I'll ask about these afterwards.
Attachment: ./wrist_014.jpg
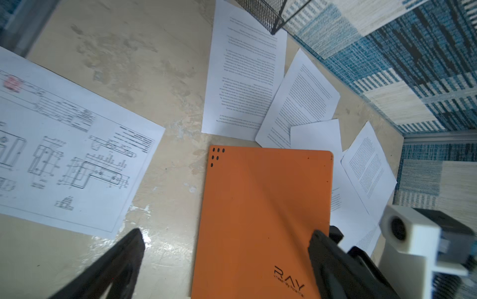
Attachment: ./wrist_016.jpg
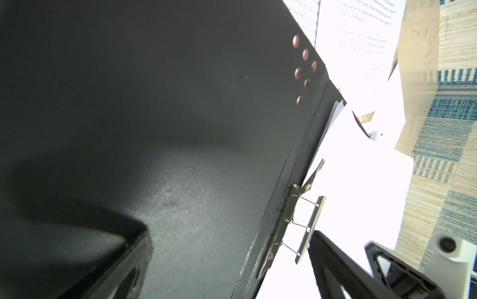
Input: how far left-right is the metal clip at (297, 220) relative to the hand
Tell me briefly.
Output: Something like 6.6 centimetres right.
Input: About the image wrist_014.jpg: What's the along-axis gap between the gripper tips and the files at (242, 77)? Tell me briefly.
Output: 37.2 centimetres or so.
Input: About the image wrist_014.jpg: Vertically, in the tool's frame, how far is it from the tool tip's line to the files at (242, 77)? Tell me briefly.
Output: Roughly 4.5 centimetres up.
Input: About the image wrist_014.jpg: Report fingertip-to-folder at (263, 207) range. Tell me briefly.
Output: Looks like 15.0 centimetres.
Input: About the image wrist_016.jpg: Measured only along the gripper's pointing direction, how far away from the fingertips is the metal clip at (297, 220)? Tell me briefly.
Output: 5.3 centimetres from the fingertips.
